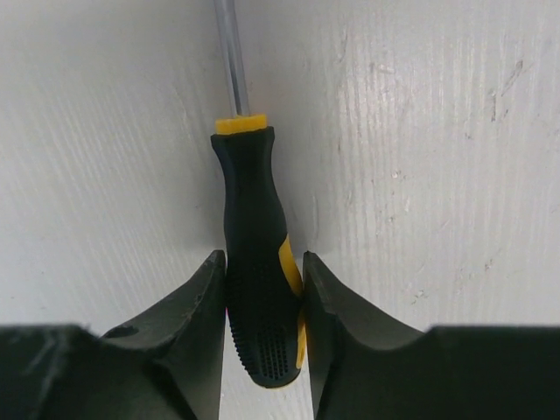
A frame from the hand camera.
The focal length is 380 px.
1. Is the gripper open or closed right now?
Closed on the handle
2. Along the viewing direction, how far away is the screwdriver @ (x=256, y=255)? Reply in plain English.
The depth is 12.5 centimeters.
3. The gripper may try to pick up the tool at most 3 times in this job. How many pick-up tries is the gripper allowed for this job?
It is allowed at most 3 tries.
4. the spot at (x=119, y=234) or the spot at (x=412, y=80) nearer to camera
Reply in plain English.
Looks like the spot at (x=412, y=80).
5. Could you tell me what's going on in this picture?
A screwdriver with a black and yellow handle is between two dark gripper fingers. Its metal shaft runs out of the top of the view, and behind it is a pale, scuffed surface.
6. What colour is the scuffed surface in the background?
White or light grey
